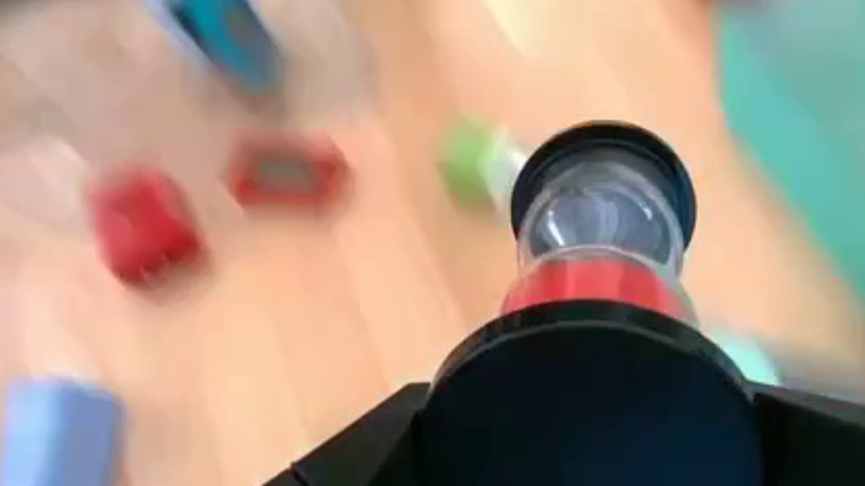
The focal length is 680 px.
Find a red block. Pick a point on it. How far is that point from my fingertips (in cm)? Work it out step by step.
Where the fingertips would meet: at (589, 413), depth: about 10.9 cm
Red block: at (145, 232), depth: about 36.7 cm
Ahead = object depth - fingertip depth = 36.7 - 10.9 = 25.8 cm
Right of the fingertips: about -21.8 cm
Down from the fingertips: about -5.5 cm
Total distance = sqrt(ahead^2 + right^2 + down^2) = sqrt(25.8^2 + (-21.8)^2 + (-5.5)^2) = 34.2 cm
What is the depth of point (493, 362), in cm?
8.7
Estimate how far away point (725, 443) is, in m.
0.09
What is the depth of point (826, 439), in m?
0.08
